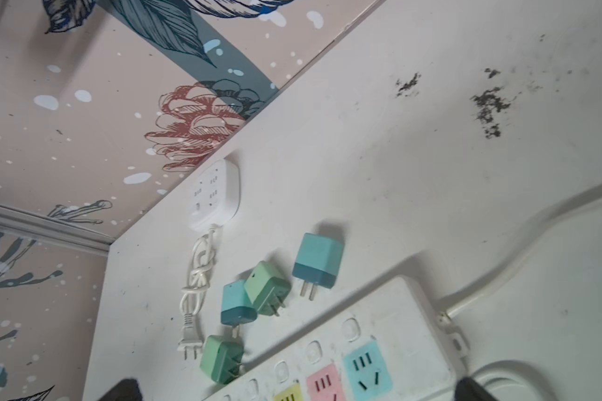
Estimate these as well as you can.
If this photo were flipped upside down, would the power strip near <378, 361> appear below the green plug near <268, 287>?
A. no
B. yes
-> A. no
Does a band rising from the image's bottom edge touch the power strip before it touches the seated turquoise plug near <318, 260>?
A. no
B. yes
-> B. yes
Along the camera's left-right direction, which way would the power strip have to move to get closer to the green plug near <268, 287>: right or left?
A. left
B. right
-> A. left
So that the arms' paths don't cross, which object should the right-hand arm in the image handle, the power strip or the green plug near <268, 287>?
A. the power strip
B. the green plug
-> A. the power strip
